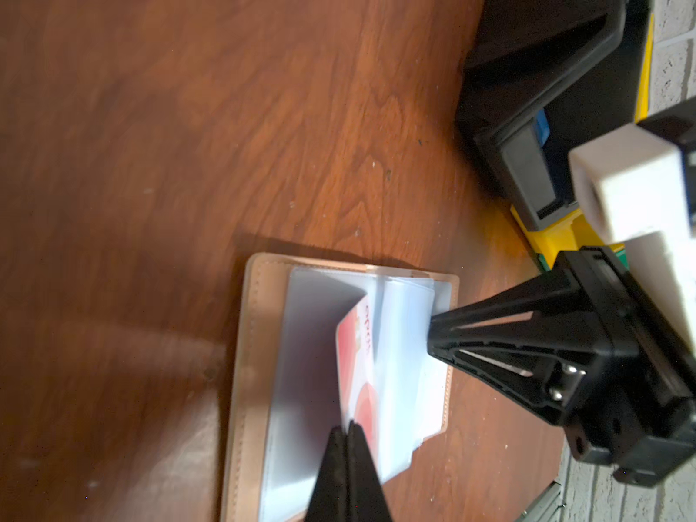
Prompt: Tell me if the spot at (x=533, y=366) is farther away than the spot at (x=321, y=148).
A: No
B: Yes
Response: B

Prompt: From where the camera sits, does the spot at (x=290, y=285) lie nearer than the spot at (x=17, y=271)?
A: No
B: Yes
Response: A

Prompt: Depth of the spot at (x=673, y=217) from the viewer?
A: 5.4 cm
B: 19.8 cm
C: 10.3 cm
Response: C

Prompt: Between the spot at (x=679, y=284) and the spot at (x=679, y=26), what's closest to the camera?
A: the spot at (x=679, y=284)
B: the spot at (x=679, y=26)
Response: A

